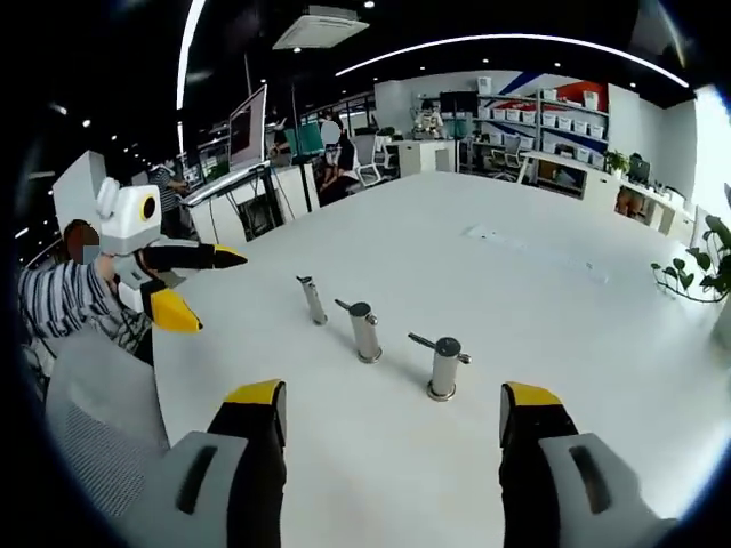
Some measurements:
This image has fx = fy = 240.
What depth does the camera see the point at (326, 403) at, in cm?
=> The point at (326, 403) sits 19.9 cm from the camera.
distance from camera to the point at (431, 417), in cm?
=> Relative to the camera, the point at (431, 417) sits at a depth of 17.9 cm.
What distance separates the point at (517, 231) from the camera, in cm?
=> From the viewpoint of this photo, the point at (517, 231) is 45.1 cm away.
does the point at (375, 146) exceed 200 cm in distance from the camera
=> Yes
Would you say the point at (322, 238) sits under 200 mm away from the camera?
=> No
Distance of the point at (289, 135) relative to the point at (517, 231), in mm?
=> A straight line from the point at (517, 231) to the point at (289, 135) would be 1871 mm long.
